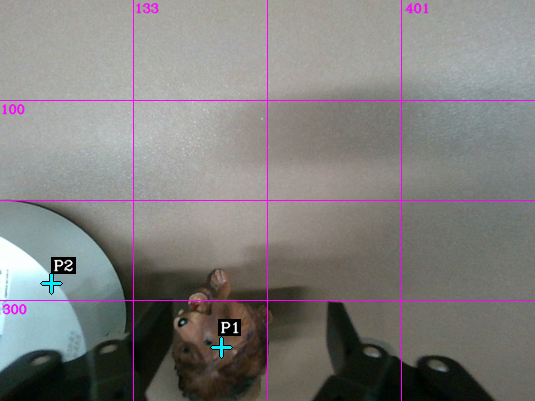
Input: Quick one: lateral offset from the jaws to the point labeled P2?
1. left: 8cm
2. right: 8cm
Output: 1.
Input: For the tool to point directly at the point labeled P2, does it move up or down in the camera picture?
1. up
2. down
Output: 1.
